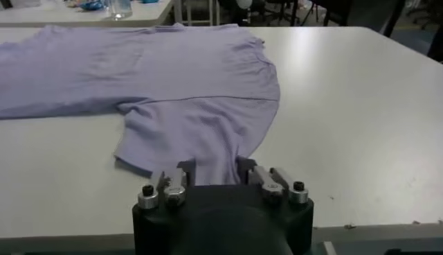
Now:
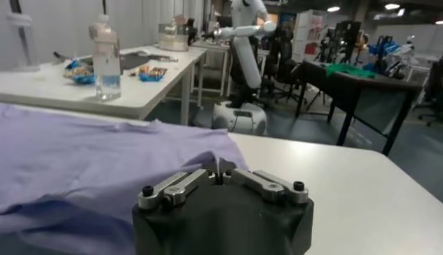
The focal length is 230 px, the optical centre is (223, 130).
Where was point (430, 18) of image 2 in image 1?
out of view
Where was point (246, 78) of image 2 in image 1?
[236, 0]
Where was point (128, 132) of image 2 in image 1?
[158, 32]
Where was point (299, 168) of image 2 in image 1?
[301, 39]
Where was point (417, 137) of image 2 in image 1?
[410, 41]
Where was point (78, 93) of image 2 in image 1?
[93, 16]
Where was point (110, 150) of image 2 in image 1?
[151, 43]
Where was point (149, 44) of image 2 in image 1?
out of view
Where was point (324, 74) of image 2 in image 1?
out of view
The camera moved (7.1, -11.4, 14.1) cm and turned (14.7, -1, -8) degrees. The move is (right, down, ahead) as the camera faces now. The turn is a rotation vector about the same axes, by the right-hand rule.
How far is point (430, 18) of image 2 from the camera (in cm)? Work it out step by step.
Match in image 1: out of view, so can't triangulate
Estimated depth ≈ 590.2 cm
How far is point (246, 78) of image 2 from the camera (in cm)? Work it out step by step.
Match in image 1: (236, 0)
Lens distortion: small
With the camera's turn undone = (236, 0) rotated by (-14.7, 1, 8) degrees = (251, 72)
Parallax in y = 72 − 78 = -6 px, too small to triangulate
Estimated depth ≈ 219.8 cm
